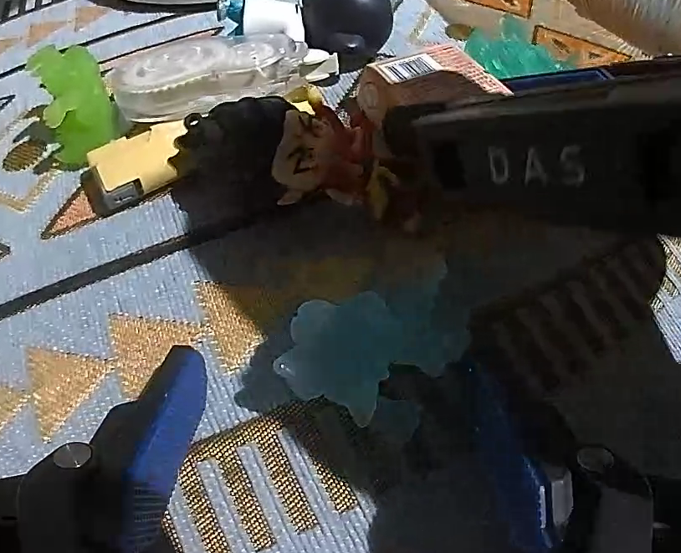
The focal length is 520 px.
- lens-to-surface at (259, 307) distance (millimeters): 137
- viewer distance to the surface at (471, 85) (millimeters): 162
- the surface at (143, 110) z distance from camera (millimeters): 154
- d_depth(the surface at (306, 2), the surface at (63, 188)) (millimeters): 24
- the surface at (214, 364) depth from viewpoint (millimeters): 127
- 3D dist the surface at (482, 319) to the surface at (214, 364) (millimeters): 73
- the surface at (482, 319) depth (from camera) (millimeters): 140
